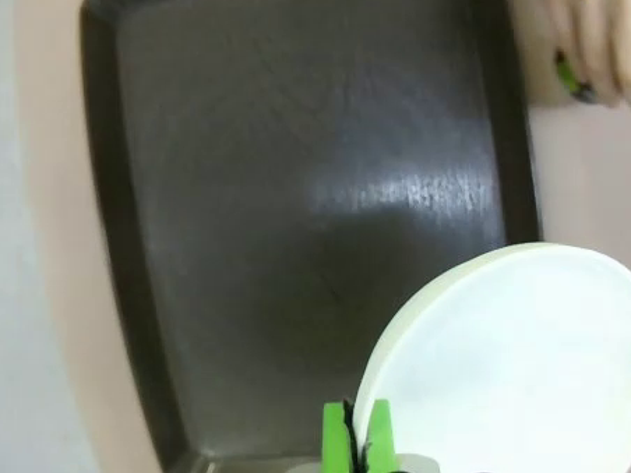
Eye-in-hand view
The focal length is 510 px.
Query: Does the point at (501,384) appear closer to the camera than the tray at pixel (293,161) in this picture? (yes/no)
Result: Yes
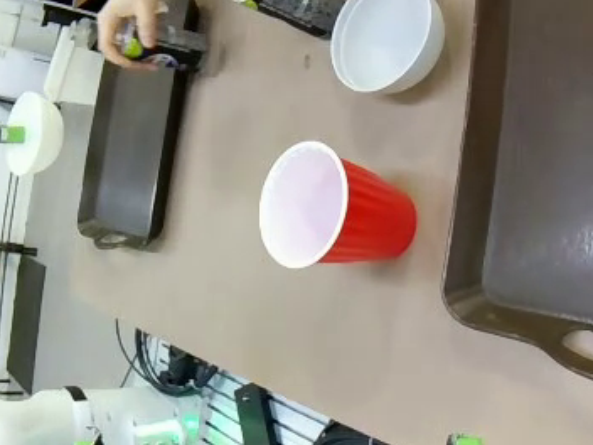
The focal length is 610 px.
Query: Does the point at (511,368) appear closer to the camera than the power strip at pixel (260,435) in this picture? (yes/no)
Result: Yes
